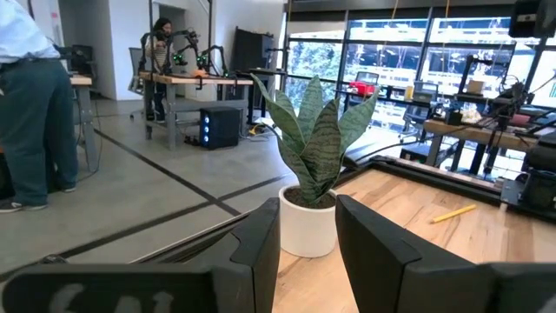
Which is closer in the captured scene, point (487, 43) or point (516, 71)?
point (516, 71)

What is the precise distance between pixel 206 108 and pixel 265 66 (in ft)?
5.702

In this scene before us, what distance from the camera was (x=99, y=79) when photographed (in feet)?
16.578

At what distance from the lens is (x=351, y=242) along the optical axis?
0.290ft

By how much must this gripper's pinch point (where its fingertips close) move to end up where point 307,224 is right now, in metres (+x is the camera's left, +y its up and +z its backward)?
(-0.026, -0.070, -0.274)

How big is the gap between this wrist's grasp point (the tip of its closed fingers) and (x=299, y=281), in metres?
0.280

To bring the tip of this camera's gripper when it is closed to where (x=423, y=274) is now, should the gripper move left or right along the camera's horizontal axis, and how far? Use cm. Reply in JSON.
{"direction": "right", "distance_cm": 1.6}

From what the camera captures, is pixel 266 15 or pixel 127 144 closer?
pixel 127 144

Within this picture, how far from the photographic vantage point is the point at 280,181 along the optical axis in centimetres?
286.7

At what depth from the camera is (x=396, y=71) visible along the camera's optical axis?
429.5 centimetres

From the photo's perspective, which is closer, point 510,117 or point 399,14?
point 510,117

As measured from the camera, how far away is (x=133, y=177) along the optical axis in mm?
2605

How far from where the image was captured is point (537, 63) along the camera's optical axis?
2.997 m

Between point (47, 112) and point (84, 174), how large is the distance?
800 millimetres

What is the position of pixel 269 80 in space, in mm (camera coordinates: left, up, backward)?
(189, 1339, -4782)

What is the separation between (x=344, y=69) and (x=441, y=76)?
1.430 meters

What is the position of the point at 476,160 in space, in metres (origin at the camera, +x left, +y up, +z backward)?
(-1.959, -0.010, -2.795)

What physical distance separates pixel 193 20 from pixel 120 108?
6.780 feet

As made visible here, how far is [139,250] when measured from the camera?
5.475 ft

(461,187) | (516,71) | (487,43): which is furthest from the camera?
(487,43)

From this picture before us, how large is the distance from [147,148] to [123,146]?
0.900 ft

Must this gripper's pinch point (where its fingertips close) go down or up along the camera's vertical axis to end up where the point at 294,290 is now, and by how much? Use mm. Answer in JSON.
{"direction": "down", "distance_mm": 139}

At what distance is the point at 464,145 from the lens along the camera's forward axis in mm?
2882

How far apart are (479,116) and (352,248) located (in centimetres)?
240.7

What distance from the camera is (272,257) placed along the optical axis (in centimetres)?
8.2

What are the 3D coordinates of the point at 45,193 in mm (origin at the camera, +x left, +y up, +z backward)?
(1724, -249, -2040)

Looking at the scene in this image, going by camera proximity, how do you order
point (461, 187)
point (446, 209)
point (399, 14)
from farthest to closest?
1. point (399, 14)
2. point (461, 187)
3. point (446, 209)
